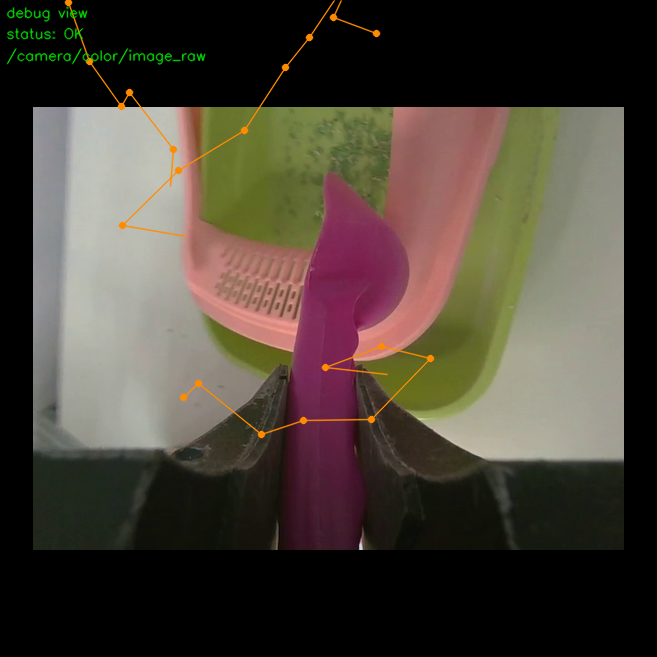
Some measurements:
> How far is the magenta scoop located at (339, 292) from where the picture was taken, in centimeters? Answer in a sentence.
It's roughly 15.6cm from the lens.
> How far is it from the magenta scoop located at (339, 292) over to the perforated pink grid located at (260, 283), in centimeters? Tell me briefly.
~16.3cm
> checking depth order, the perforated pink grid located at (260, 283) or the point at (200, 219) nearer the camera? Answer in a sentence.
That's the perforated pink grid located at (260, 283).
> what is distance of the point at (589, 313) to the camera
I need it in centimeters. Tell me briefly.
29.9cm or so.
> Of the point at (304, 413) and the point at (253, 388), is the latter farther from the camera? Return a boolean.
True
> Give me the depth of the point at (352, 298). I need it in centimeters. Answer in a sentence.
That's 15.5cm.
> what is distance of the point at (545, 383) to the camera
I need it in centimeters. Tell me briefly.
32.1cm or so.
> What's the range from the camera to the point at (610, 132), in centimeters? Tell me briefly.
27.8cm or so.
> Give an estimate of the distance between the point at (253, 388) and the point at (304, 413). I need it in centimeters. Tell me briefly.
Straight line: 37.4cm.
